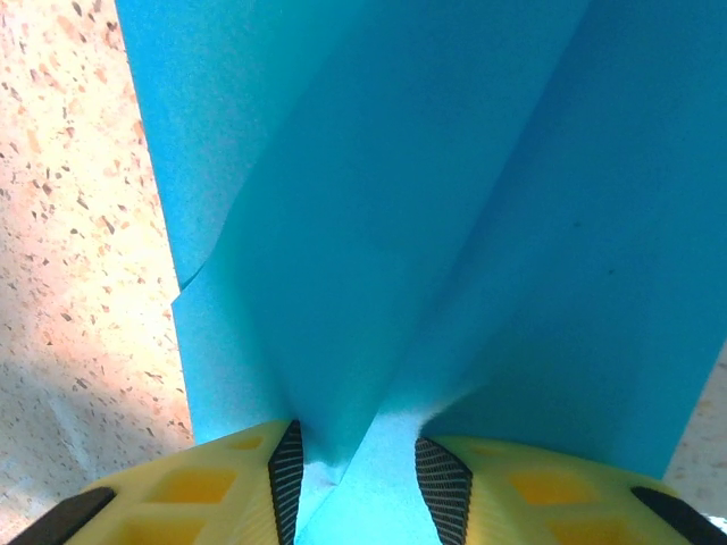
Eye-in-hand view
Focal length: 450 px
<question>Need depth of the point at (641,326) from the camera.</question>
<answer>6.3 centimeters</answer>
<question>what's the real distance the point at (197,324) to the point at (641,326)</question>
<answer>8.9 centimeters</answer>
<question>please estimate depth for the point at (458,123)</question>
<answer>6.2 centimeters</answer>
<question>Tell me which of the point at (74,199) and the point at (475,522) is more distant from the lens.</question>
<answer>the point at (74,199)</answer>
<question>camera to the point at (453,118) distance pls</question>
<answer>6.2 centimeters</answer>
